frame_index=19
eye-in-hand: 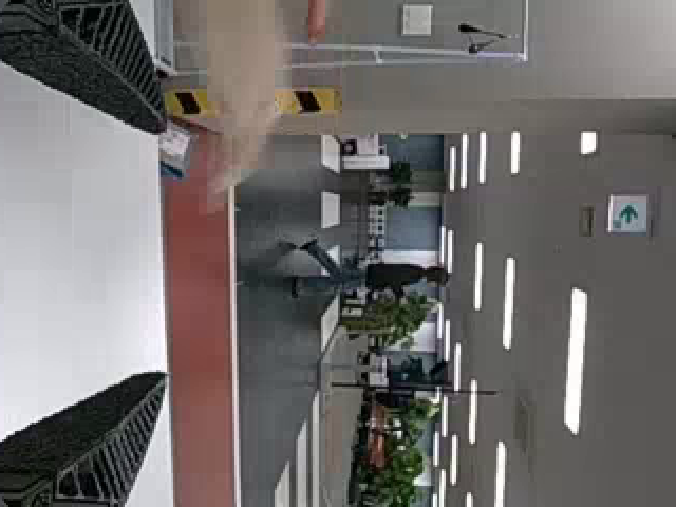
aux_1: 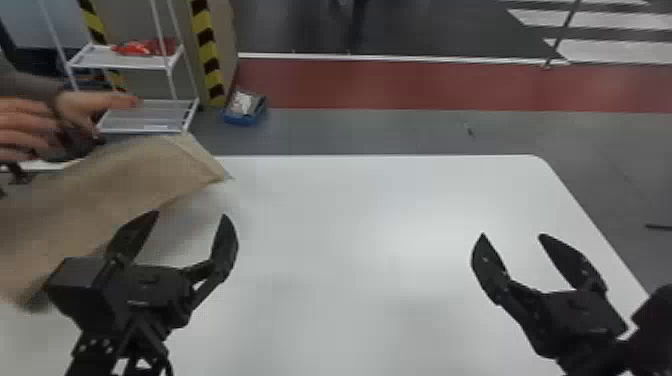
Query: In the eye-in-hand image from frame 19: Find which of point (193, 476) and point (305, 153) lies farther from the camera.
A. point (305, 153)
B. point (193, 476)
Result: A
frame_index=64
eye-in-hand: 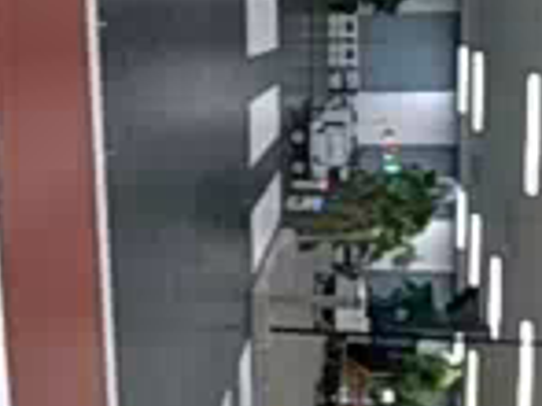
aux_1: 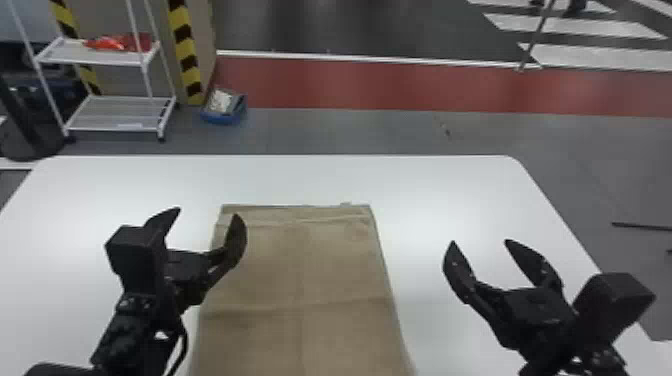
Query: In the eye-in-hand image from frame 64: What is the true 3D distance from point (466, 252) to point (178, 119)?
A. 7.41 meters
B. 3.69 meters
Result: A
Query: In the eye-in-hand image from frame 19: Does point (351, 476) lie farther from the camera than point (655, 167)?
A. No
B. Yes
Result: B
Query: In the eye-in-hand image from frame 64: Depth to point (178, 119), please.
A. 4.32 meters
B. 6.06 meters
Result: A
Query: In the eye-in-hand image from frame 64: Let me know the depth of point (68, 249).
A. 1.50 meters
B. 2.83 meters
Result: B
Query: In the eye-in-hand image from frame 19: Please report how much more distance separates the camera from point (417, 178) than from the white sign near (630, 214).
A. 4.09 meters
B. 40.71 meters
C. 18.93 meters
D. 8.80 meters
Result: D
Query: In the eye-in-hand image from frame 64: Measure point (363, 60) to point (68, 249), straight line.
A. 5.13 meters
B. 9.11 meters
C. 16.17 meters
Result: B
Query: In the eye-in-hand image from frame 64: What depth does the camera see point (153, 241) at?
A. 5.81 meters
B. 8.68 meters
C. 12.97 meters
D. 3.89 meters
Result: D
